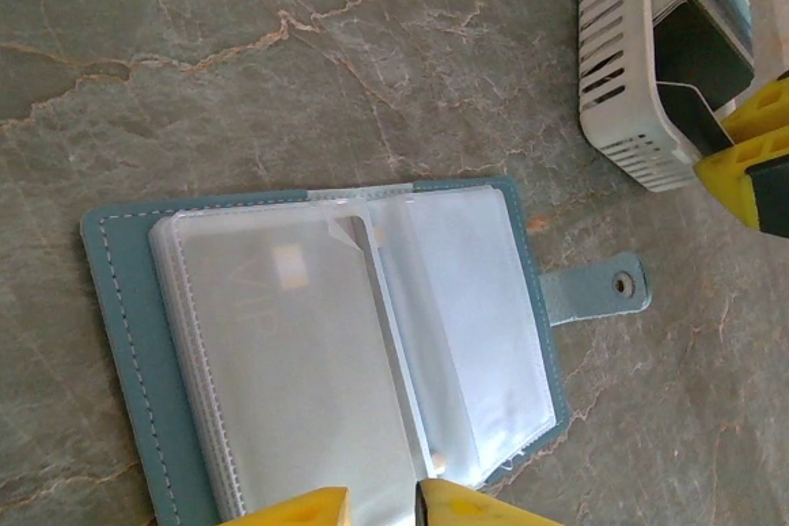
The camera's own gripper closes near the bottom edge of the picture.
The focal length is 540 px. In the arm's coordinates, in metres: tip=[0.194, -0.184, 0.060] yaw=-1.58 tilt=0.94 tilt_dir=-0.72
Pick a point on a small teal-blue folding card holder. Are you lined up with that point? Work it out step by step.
Small teal-blue folding card holder: pixel (122, 341)
Going straight down, the gripper lands at: (272, 489)
Gap right in the picture ≈ -0.033 m
Gap up in the picture ≈ 0.032 m
Picture right, in the arm's axes = (cos(yaw), sin(yaw)) = (cos(-1.58), sin(-1.58)) = (-0.009, -1.000)
Picture up, in the arm's axes = (-sin(yaw), cos(yaw)) = (1.000, -0.009)
Move = gap right · picture right + gap up · picture up = -0.033 · (-0.009, -1.000) + 0.032 · (1.000, -0.009) = (0.032, 0.033) m
Target = tip + move = (0.194, -0.184) + (0.032, 0.033) = (0.226, -0.151) m
Distance to move = √(0.032² + 0.033²) = 0.046 m
Lined up (within 0.02 m)? 0.046 ≥ 0.02, so no
